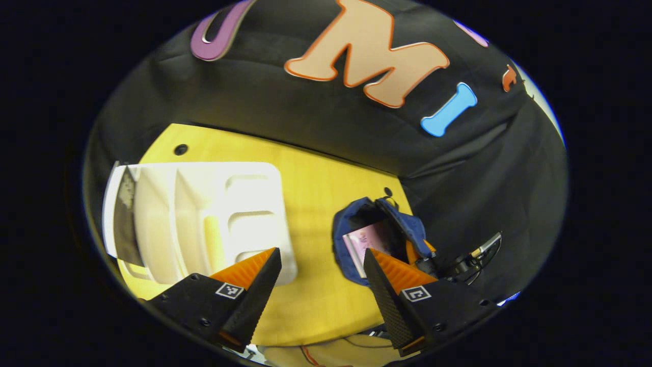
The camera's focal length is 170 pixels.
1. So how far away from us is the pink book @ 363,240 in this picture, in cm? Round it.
42 cm
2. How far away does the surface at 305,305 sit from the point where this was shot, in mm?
298 mm
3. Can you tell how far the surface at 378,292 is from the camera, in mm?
90 mm
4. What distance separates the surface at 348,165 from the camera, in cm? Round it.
69 cm
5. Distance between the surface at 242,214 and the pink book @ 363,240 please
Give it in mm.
321 mm
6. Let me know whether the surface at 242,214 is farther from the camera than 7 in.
yes
